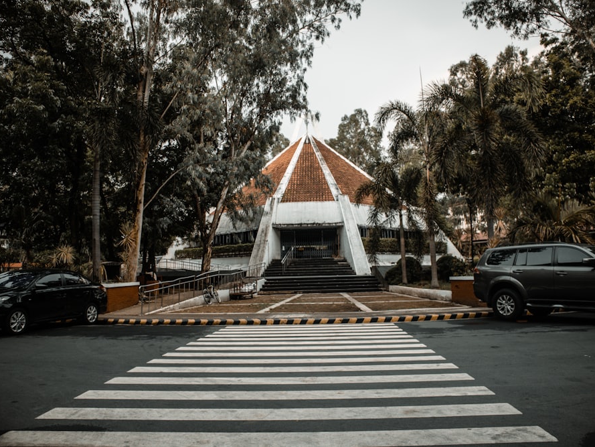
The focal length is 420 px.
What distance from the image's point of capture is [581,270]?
366 inches

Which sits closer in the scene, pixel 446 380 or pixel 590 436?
pixel 590 436

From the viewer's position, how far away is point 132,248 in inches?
691

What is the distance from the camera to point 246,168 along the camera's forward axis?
2219cm

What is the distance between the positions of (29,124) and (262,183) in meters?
11.4

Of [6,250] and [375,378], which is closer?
[375,378]

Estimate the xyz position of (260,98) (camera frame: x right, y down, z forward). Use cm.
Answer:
(-224, -750, 2500)

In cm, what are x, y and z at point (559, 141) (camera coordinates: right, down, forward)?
(1234, -384, 1937)

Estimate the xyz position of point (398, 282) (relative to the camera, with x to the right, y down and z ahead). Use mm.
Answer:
(5430, 3163, 22270)

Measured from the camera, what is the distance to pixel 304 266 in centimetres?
2789

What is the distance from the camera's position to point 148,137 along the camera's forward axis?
18081mm

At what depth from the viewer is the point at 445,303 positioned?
14.8m

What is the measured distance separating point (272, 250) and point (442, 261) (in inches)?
504

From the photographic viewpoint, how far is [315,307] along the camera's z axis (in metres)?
15.1

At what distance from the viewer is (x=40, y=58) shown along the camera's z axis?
636 inches

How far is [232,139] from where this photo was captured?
2460 cm

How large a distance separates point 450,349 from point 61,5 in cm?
1838

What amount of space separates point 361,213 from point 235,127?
12983 millimetres

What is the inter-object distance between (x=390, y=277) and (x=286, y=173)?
16.0m

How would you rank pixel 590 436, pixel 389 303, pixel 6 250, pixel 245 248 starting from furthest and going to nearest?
pixel 245 248 > pixel 6 250 > pixel 389 303 > pixel 590 436

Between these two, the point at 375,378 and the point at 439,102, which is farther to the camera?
the point at 439,102

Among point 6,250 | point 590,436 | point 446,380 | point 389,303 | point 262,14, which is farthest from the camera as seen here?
point 262,14

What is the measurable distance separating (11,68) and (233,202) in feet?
39.3
